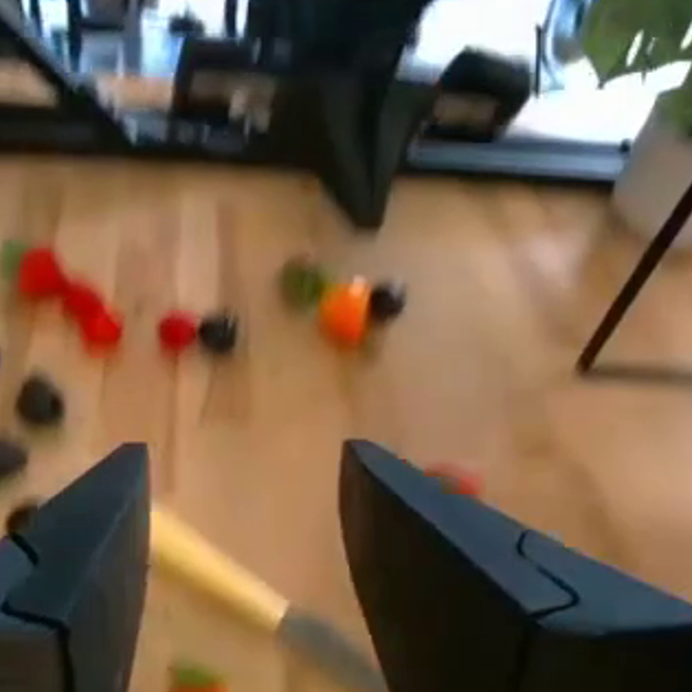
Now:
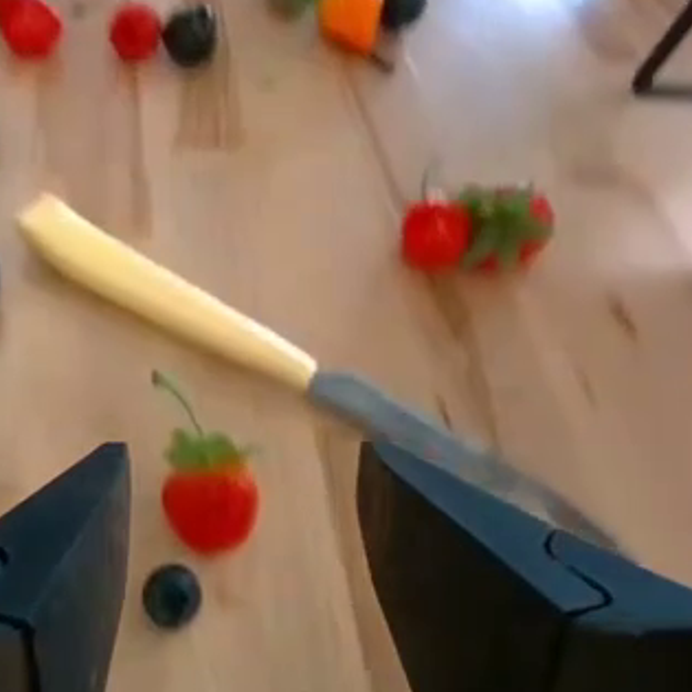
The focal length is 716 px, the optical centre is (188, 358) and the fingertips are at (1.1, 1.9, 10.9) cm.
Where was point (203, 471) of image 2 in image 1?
[193, 688]
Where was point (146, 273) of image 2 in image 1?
[167, 529]
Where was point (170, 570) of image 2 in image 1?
out of view
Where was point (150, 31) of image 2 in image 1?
[188, 332]
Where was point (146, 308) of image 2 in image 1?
[167, 557]
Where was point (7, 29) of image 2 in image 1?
[85, 325]
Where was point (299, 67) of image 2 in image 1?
[301, 356]
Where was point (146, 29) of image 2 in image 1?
[185, 331]
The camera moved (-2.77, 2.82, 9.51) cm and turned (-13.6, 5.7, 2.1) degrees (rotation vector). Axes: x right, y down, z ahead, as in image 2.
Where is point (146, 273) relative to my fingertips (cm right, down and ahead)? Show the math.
Match in image 1: (167, 529)
Lens distortion: small
Corrected for the turn = (167, 529) rotated by (13.6, -5.7, -2.1) degrees = (100, 358)
Parallax in y = 358 - 273 = 85 px
Pixels from centre = 358 - 358 = 0 px
Depth = (focal length * move down - pixels from centre * move ahead) / parallax = (716 * 2.82 - 0 * 9.51) / 85 = (2019.12 - 0) / 85 = 2019.12 / 85 = 23.8 cm
Right of the camera = (x - centre x) * depth / focal length = (146 - 188) * 23.8 / 716 = -1.4 cm
Down from the camera = (y - centre y) * depth / focal length = (273 - 358) * 23.8 / 716 = -2.8 cm
From the fingertips = (right, down, depth) - fingertips = (-1.4, -2.8, 23.8) - (1.1, 1.9, 10.9) = (-2.5, -4.7, 12.9) cm
Would the fingertips close on that exact spot? no
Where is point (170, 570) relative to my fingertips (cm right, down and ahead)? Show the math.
Match in image 1: out of view, so can't triangulate
Depth by eye ≈ 18.0 cm
Right of the camera = (x - centre x) * depth / focal length = (170 - 188) * 18.0 / 716 = -0.5 cm
Down from the camera = (y - centre y) * depth / focal length = (570 - 358) * 18.0 / 716 = 5.3 cm
From the fingertips = (right, down, depth) - fingertips = (-0.5, 5.3, 18.0) - (1.1, 1.9, 10.9) = (-1.6, 3.4, 7.1) cm
Would the fingertips close on that exact spot? no
